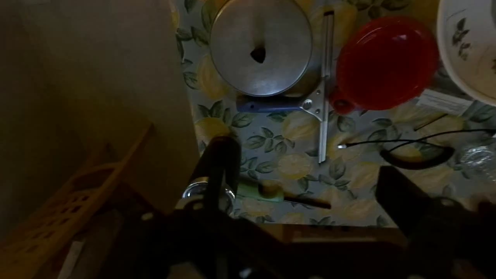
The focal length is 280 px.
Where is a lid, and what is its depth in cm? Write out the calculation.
Pixel: (260, 34)
Endpoints: (210, 48), (311, 48)
Apparent size = 311 - 210 = 101 px
True size ≈ 15.3 cm
Depth = focal length * true size / apparent size = 280 * 15.3 / 101 = 42.4 cm
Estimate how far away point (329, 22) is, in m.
0.457
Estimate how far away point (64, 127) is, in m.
1.492
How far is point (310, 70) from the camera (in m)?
0.502
